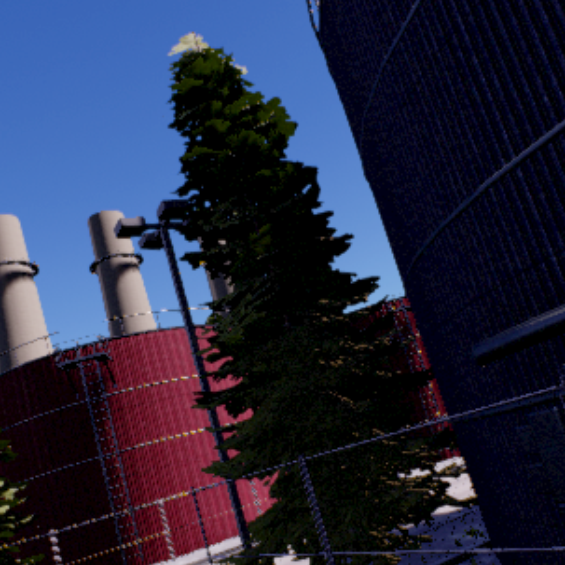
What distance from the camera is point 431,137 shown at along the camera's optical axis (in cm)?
979

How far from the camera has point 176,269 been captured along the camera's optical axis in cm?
1571

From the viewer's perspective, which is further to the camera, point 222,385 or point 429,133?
point 222,385

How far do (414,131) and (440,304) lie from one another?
9.83 ft

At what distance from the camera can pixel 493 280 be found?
8884 millimetres

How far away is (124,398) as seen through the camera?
105 ft

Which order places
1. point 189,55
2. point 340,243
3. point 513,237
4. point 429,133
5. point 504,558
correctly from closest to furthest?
point 513,237, point 429,133, point 504,558, point 340,243, point 189,55

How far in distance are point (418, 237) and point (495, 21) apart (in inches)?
149

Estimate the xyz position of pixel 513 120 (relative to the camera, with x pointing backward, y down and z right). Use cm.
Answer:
(-814, -212, 308)

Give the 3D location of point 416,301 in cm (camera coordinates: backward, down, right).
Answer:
(-1218, 42, 275)

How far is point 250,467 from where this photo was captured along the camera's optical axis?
480 inches

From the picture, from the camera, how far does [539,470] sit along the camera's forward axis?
830cm

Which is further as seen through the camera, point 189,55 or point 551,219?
point 189,55

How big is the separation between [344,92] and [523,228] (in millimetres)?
6780

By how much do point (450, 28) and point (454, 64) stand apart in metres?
0.49

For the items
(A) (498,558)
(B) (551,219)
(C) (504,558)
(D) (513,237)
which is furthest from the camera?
(A) (498,558)

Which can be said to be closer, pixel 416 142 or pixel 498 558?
pixel 416 142

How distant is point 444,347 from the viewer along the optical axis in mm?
10927

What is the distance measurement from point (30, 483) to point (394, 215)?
91.5 ft

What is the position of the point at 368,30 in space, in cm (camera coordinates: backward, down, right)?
(-1113, -443, 154)

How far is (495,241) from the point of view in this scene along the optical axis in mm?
8707

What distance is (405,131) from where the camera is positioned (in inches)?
413

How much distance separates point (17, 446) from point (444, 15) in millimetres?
31518
